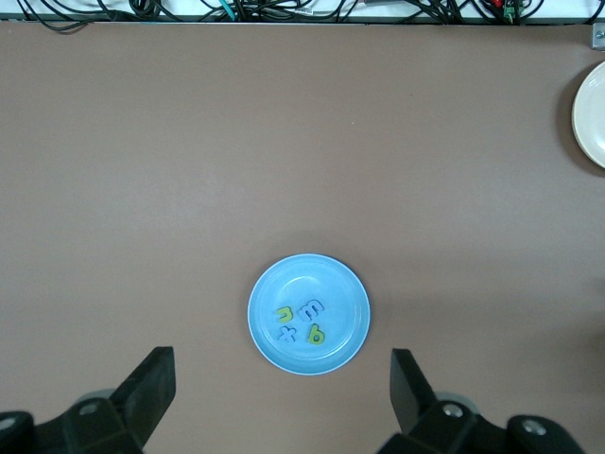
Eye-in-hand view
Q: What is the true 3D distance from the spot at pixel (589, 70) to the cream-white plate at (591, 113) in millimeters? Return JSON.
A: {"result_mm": 77}
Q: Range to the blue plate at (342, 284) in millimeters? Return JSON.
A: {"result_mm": 615}
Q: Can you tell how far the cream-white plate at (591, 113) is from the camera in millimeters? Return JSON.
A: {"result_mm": 609}
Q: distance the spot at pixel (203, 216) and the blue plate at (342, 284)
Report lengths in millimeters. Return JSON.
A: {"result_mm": 262}
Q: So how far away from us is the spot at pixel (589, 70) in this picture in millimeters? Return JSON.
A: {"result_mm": 619}
